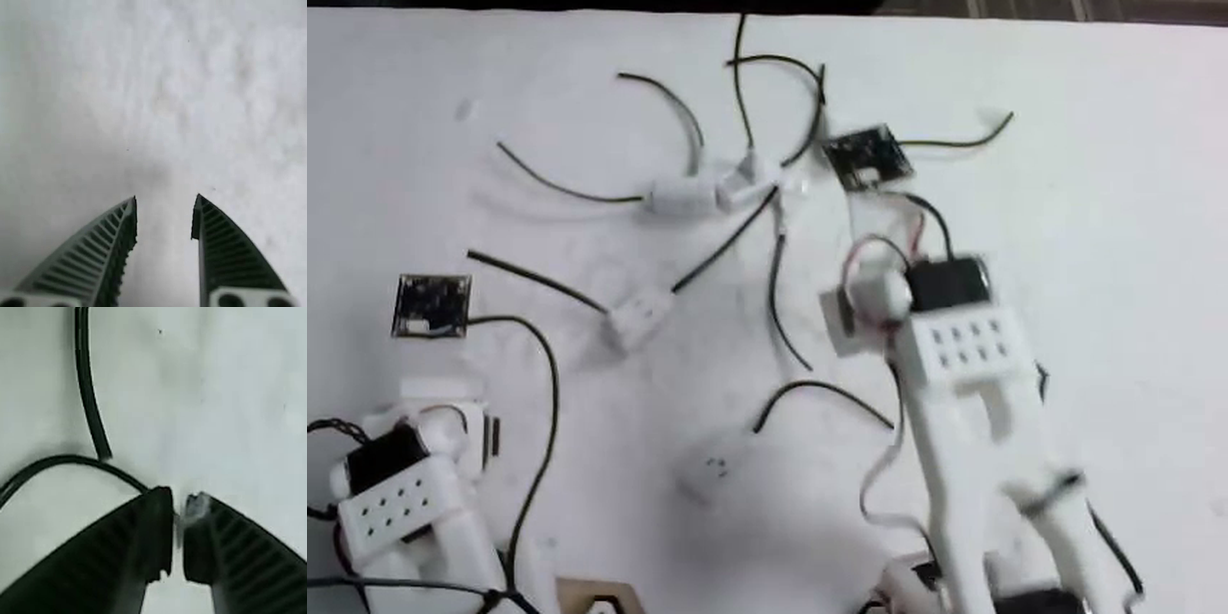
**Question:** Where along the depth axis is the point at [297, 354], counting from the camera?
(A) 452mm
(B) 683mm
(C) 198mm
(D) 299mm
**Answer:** C

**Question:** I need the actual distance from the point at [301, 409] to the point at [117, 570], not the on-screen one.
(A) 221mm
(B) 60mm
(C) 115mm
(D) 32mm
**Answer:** C

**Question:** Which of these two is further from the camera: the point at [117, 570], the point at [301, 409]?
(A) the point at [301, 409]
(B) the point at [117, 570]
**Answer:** A

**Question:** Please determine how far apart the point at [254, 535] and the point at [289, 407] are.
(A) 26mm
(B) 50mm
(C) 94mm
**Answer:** C

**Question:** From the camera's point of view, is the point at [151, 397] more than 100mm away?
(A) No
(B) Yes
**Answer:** B

